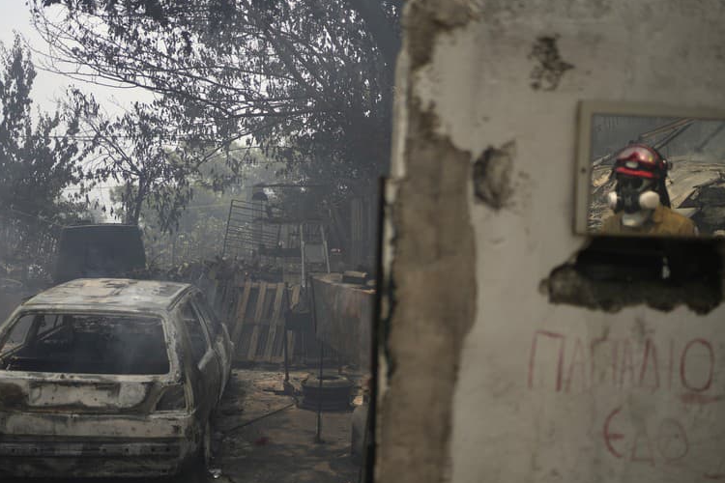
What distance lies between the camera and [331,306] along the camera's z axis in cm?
732

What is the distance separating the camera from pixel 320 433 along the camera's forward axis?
702 cm

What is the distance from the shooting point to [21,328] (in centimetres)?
1171

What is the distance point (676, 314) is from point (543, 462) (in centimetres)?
73

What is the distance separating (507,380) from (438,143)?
883 millimetres

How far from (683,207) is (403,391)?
13.8 ft

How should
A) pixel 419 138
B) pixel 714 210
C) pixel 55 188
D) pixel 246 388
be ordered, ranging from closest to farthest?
pixel 419 138, pixel 714 210, pixel 246 388, pixel 55 188

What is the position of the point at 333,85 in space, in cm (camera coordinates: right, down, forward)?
(-49, -270, 1213)

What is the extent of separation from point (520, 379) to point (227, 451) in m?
4.51

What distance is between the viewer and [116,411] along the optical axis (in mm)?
4908

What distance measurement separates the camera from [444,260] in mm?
2467

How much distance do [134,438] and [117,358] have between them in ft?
4.96

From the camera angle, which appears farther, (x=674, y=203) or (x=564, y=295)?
(x=674, y=203)

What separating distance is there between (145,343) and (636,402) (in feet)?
16.3

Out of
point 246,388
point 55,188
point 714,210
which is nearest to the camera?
point 714,210

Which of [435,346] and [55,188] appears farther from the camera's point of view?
[55,188]

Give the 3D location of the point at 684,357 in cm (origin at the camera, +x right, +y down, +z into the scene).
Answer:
(120, 43, 261)

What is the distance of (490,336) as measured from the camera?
2.50 meters

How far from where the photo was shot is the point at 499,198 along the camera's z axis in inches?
98.3

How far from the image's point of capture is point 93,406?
16.1ft

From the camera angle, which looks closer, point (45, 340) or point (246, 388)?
point (45, 340)

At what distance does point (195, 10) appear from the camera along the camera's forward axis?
36.7 ft

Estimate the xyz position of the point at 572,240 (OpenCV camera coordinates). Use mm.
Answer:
(756, -5, 2532)
